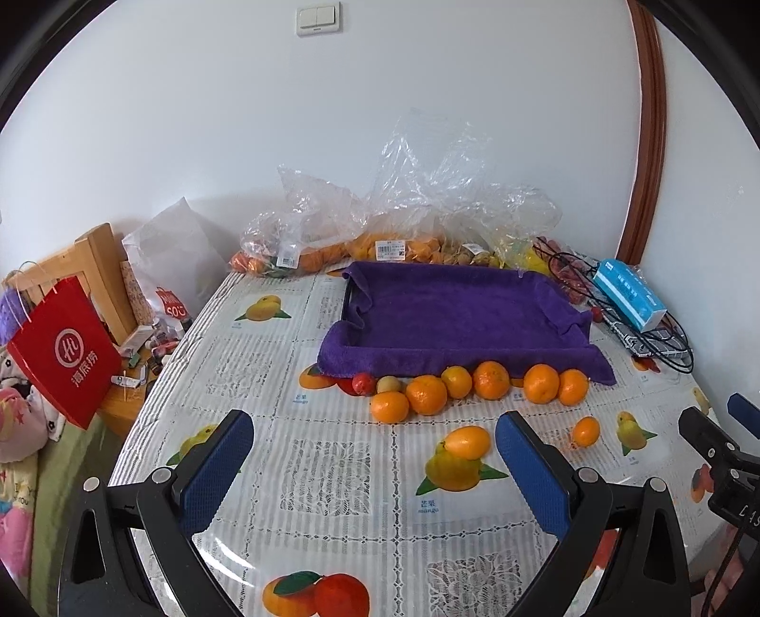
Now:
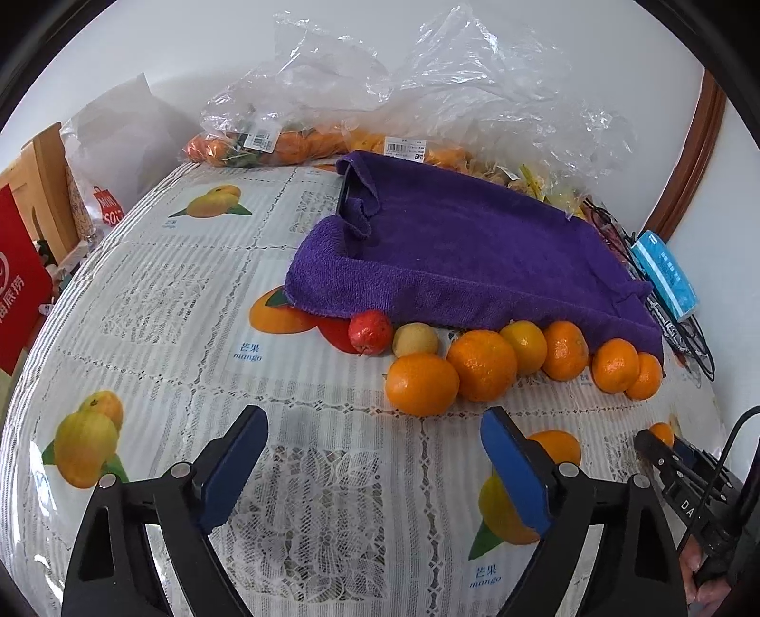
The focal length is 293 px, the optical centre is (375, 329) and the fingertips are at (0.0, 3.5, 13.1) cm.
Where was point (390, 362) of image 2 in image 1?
[373, 398]
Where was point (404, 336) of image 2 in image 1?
[380, 384]
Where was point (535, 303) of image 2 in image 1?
[462, 354]
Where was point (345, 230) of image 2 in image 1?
[347, 328]
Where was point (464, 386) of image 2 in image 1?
[414, 407]
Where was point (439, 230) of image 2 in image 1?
[411, 312]
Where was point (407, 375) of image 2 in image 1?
[379, 403]
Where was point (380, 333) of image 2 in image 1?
[367, 383]
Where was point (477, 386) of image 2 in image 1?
[418, 406]
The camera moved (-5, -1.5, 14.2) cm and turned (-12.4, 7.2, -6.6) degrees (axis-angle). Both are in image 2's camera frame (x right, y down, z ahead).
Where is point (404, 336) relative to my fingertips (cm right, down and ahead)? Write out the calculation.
Same point in image 1: (380, 384)
Lens distortion: small
Corrected for the turn = (380, 384) rotated by (12.4, -7.2, 6.6) degrees = (341, 318)
Shift in x = 341 - 404 = -63 px
Pixels from centre = 341 - 375 = -34 px
Depth = (focal length · move right - pixels from centre · move ahead) / shift = (293 · (-5) - (-34) · 14.2) / (-63) = (-1465 - (-482.8)) / (-63) = -982.2 / (-63) = 15.6 cm
Right of the camera = (x - centre x) · depth / focal length = (404 - 375) · 15.6 / 293 = 1.5 cm
Down from the camera = (y - centre y) · depth / focal length = (336 - 329) · 15.6 / 293 = 0.4 cm
Offset = (right, down, depth) - fingertips = (1.5, 0.4, 15.6) - (0.0, 3.5, 13.1) = (1.5, -3.1, 2.5) cm
Would closing now pinch that exact spot? no
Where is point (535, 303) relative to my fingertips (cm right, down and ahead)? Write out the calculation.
Same point in image 1: (462, 354)
Lens distortion: too large to triangulate
Depth by eye ≈ 17.0 cm
Right of the camera ≈ 10.4 cm
Down from the camera ≈ -1.7 cm
Offset = (right, down, depth) - fingertips = (10.4, -1.7, 17.0) - (0.0, 3.5, 13.1) = (10.4, -5.2, 3.9) cm
Would closing now pinch that exact spot? no
